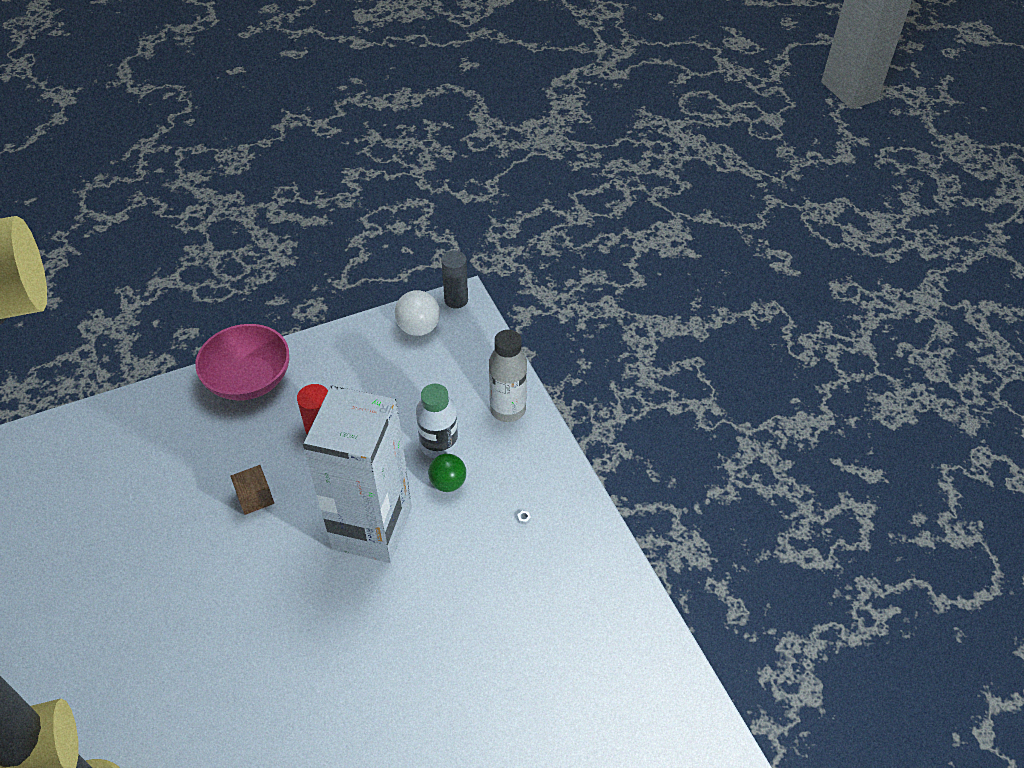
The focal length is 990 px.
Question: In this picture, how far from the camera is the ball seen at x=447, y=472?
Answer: about 108.5 cm

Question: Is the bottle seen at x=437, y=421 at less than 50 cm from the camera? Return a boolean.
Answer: false

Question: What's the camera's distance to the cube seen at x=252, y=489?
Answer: about 107.7 cm

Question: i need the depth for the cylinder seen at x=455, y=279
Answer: about 125.0 cm

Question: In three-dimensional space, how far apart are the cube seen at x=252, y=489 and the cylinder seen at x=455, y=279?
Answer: about 36.7 cm

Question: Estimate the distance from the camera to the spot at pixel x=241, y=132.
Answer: about 287.0 cm

